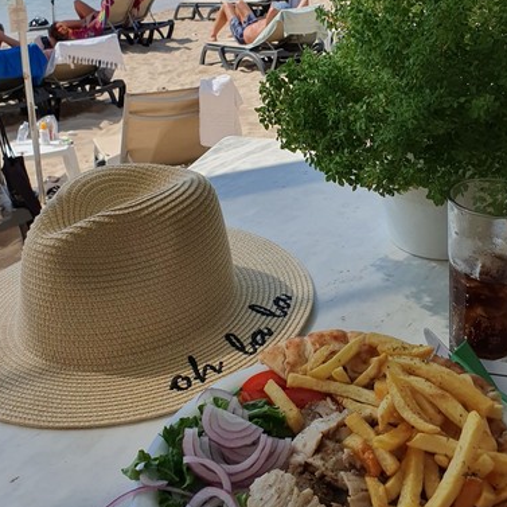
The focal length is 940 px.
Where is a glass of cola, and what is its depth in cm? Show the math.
Position in the image: (490, 261)
Edges: (483, 358), (496, 179)
Size in the image = sqrt((496 - 483)**2 + (358 - 179)**2) = 179 px
Real size ~ 13.9 cm
Distance = focal length * real size / size in the image = 940 * 13.9 / 179 = 73.0 cm
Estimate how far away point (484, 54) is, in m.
0.762
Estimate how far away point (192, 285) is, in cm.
79.0
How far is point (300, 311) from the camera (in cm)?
84.8
